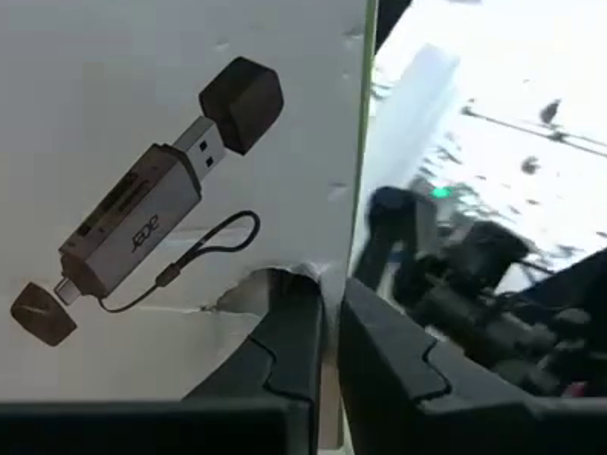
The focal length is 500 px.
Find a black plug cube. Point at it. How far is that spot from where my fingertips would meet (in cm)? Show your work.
Where the fingertips would meet: at (328, 298), depth ≈ 11.0 cm
Black plug cube: at (242, 103), depth ≈ 9.0 cm
Forward = object depth - fingertip depth = 9.0 - 11.0 = -2.0 cm
Right of the fingertips ≈ -1.7 cm
Down from the fingertips ≈ -3.9 cm
Total distance = √(forward² + right² + down²) = √((-2.0)² + (-1.7)² + (-3.9)²) = 4.7 cm
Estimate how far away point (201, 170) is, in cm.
9.5
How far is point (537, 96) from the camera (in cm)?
390.2
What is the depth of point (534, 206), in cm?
383.0
